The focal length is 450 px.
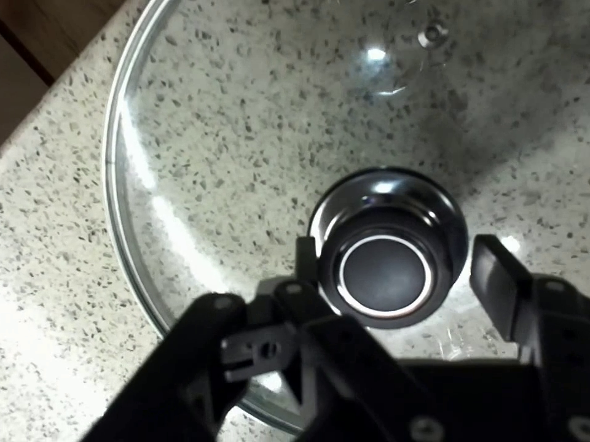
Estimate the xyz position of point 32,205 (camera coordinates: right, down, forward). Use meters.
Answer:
(-0.137, -0.008, 0.245)

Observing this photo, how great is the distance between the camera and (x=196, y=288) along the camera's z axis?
0.240m

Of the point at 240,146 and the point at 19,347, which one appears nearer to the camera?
the point at 240,146

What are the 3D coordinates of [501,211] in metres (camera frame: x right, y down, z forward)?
(0.090, -0.004, 0.191)

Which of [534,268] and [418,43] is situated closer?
[418,43]

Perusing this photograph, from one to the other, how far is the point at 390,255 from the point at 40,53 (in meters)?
1.256

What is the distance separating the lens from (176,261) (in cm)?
23.7

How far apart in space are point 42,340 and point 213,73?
193mm

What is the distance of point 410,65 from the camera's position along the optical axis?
0.179m

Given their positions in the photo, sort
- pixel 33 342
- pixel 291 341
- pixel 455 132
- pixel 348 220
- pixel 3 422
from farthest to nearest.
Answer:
pixel 3 422 → pixel 33 342 → pixel 455 132 → pixel 348 220 → pixel 291 341

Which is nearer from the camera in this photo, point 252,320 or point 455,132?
point 252,320

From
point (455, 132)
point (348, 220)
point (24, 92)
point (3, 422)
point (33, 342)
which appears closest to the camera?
point (348, 220)

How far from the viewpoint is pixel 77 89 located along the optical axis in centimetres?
21.6

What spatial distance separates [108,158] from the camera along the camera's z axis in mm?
222

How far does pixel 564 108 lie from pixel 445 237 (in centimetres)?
7.4

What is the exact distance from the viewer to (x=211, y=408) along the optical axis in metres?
0.101

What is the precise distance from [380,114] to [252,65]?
0.058 meters

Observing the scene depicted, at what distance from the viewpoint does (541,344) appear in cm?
9.3

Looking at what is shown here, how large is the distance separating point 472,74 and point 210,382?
0.150 m

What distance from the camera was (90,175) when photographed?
0.756ft

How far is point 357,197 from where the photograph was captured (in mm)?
163

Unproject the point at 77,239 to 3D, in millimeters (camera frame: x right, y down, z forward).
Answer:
(-115, 10, 246)

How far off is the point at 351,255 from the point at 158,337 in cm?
15.1
